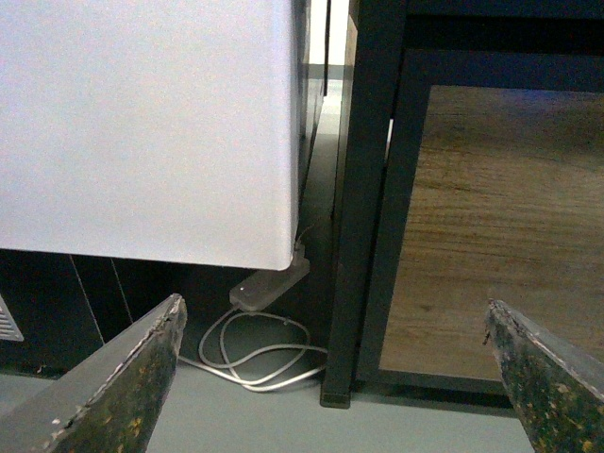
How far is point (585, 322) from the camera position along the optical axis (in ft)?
1.597

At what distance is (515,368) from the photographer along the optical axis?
0.088 meters

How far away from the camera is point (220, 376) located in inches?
28.42

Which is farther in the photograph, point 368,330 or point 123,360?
point 368,330

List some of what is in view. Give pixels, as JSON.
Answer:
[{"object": "small white adapter", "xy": [269, 284]}, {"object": "white cable", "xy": [256, 359]}, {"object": "large white cabinet", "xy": [142, 124]}]

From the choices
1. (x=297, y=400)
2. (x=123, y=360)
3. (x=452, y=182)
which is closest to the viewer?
(x=123, y=360)

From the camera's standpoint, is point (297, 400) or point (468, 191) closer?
point (468, 191)

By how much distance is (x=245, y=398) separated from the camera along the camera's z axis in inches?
27.36

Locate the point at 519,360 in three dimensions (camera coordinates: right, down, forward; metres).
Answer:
(0.050, 0.030, 0.086)

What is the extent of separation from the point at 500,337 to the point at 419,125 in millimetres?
314

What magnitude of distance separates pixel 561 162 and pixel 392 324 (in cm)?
28.6

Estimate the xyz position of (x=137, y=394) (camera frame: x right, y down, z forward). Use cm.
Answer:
(-3.3, 3.3, 7.6)

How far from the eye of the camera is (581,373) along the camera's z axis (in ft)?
0.234

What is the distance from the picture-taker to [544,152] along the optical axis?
0.377m

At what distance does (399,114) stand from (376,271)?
7.75 inches

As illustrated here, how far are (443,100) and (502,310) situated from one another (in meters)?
0.311

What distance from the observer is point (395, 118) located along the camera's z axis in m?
0.367

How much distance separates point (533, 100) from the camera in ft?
1.152
